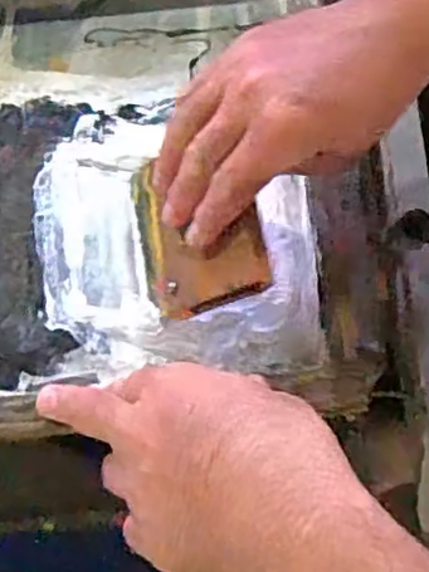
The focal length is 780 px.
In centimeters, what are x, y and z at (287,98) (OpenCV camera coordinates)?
(3.6, -9.2, 37.7)

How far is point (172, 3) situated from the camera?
53.7 centimetres

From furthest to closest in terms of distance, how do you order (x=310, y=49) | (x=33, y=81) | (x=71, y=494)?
1. (x=33, y=81)
2. (x=71, y=494)
3. (x=310, y=49)

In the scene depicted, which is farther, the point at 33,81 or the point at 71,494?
the point at 33,81

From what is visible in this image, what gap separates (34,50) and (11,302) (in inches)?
7.01

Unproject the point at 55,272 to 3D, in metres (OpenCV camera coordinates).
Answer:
(-0.104, -0.009, 0.506)

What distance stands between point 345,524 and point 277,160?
17.5 centimetres

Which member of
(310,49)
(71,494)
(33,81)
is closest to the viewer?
(310,49)

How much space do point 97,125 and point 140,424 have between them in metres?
0.237

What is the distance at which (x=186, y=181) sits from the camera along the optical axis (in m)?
0.419

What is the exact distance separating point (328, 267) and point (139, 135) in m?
0.156

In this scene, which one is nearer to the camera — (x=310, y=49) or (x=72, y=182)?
(x=310, y=49)

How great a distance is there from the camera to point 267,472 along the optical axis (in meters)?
0.328

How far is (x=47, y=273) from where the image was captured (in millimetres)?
506

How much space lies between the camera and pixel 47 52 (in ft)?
1.740

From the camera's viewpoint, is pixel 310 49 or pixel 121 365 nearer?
pixel 310 49

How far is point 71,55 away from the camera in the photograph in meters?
0.530

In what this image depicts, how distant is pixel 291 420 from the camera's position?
0.346 m

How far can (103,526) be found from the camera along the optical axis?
18.89 inches

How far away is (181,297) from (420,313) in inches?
6.32

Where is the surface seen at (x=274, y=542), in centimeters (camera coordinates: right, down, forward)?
(2.4, 10.1, 32.0)

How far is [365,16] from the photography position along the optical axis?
1.297 ft

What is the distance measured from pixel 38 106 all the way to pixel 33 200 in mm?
68
